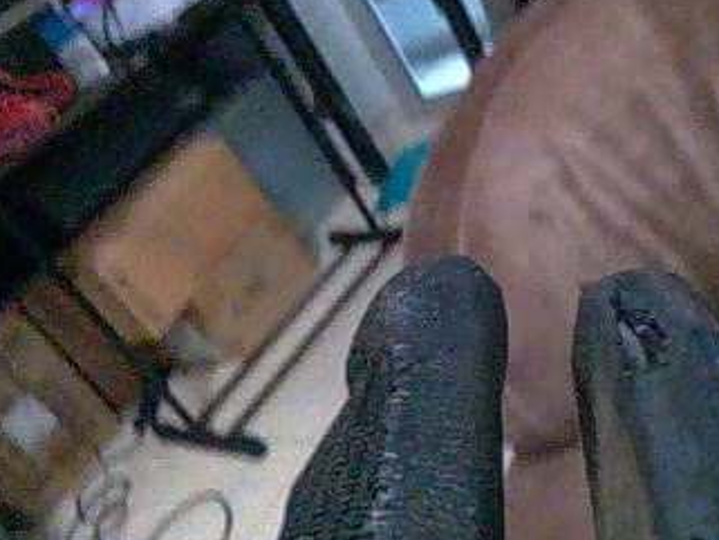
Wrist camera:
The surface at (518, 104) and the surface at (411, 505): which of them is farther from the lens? The surface at (518, 104).
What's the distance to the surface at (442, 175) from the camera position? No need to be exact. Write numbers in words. Eighty-one centimetres.
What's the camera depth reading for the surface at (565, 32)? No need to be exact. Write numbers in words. Eighty-one centimetres.
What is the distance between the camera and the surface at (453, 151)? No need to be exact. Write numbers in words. Eighty-two centimetres.
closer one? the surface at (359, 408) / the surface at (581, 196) The surface at (359, 408).
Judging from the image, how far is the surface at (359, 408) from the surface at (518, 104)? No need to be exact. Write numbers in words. Seventy-six centimetres.
